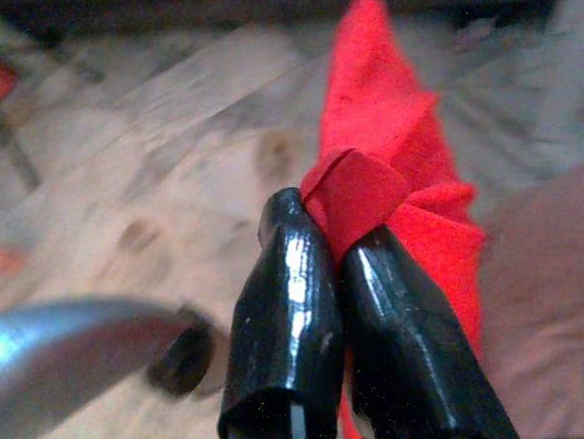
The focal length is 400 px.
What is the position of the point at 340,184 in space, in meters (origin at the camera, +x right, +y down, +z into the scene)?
(0.009, -0.006, 0.070)

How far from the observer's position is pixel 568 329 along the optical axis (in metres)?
0.408

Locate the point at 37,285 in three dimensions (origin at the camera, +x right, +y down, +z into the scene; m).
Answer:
(-0.668, 0.172, 1.024)

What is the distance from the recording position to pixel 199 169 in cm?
101.0

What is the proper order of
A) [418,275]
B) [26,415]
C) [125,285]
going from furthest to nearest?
[125,285]
[26,415]
[418,275]

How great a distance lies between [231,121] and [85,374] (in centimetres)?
82.8

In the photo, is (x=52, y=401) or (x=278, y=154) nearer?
(x=52, y=401)

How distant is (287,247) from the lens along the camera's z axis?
6.3cm

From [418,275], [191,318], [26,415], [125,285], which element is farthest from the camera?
[125,285]

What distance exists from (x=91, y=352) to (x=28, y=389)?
5.6 cm

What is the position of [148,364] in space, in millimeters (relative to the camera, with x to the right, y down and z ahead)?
(-143, 144, 395)

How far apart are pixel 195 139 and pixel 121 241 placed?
0.328 m

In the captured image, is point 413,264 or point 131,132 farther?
point 131,132

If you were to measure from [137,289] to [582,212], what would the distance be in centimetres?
85.9

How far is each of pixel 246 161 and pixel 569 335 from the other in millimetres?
741

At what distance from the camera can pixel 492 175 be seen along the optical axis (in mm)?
815

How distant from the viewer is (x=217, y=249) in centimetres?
90.5

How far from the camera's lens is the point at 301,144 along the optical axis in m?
0.946

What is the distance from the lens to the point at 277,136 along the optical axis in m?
0.976

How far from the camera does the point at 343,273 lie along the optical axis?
64 mm

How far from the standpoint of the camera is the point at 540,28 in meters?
0.878

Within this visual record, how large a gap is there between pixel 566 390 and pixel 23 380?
18.13 inches

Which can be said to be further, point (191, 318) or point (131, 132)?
point (131, 132)
